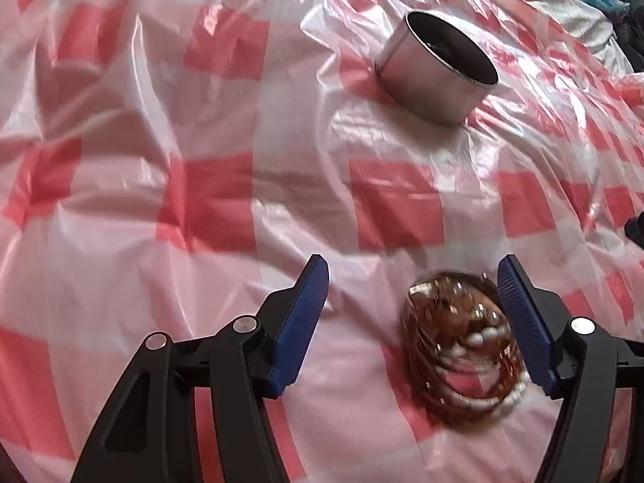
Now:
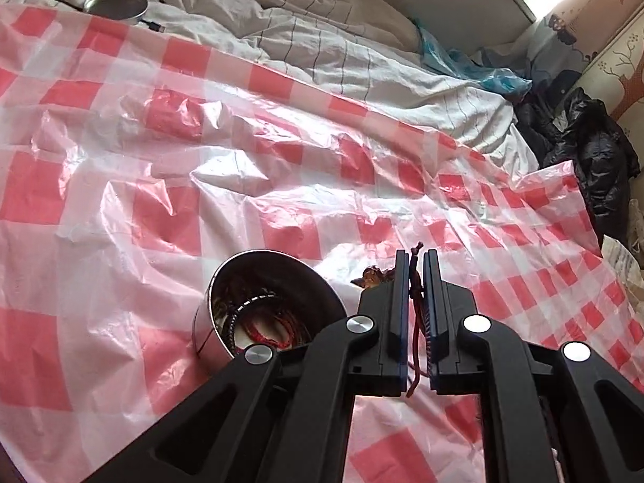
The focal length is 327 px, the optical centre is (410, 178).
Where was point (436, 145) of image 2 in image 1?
[547, 25]
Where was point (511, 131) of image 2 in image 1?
[611, 42]
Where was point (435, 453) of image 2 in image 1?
[554, 205]
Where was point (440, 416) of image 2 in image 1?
[557, 183]
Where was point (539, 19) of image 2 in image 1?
out of view
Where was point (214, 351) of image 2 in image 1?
[405, 51]
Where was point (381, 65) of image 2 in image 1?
out of view
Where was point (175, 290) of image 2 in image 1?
[366, 35]
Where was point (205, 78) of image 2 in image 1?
out of view
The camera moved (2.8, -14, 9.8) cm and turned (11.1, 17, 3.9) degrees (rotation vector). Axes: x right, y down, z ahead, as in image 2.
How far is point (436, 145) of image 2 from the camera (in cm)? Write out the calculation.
Match in image 1: (547, 25)
Lens distortion: too large to triangulate
Depth ≈ 56.3 cm
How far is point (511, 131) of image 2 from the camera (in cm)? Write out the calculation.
Match in image 1: (611, 42)
Lens distortion: too large to triangulate
Depth ≈ 98.0 cm
